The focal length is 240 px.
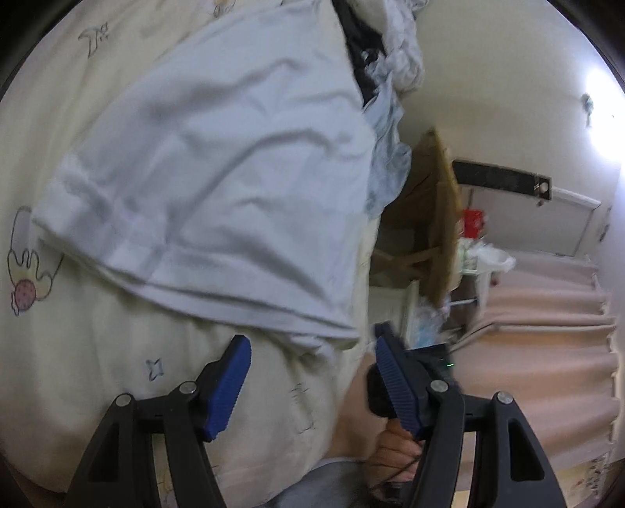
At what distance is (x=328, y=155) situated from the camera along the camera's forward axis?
0.209 m

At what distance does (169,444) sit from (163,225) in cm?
7.8

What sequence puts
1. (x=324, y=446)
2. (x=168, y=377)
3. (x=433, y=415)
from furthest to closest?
(x=324, y=446)
(x=168, y=377)
(x=433, y=415)

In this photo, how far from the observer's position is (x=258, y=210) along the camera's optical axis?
129 millimetres

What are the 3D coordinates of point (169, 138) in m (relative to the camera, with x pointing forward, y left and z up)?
(0.071, 0.057, 0.053)

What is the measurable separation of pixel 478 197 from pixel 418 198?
1.423 ft

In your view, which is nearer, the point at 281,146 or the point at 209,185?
the point at 209,185

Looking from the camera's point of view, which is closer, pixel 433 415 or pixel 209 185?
pixel 433 415

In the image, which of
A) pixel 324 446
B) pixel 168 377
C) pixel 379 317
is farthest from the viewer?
pixel 379 317

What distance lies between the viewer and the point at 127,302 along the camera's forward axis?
72 mm

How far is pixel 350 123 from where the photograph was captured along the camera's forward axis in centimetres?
25.6

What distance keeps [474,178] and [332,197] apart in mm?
877

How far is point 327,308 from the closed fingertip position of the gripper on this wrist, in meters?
0.073

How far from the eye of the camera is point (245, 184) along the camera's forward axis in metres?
0.118

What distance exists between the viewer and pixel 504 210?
1.150 metres

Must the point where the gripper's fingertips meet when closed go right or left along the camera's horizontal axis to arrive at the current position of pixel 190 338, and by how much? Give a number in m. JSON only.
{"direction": "left", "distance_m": 0.057}

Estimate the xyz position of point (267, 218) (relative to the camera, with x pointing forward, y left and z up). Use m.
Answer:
(0.136, 0.027, 0.032)

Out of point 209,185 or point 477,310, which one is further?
point 477,310

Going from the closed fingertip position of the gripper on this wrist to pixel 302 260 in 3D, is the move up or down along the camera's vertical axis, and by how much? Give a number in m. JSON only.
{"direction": "up", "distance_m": 0.044}

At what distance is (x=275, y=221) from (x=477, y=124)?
136.4 cm

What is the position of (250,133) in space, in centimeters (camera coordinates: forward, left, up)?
(10.9, 3.3, 7.4)

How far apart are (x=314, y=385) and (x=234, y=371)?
137mm

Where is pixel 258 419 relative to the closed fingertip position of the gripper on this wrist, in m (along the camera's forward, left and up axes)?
(0.007, 0.037, -0.063)

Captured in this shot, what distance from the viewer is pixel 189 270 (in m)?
0.095

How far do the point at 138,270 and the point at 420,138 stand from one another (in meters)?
1.370

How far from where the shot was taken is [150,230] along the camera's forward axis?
0.076m

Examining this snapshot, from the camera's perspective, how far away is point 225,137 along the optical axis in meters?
0.094
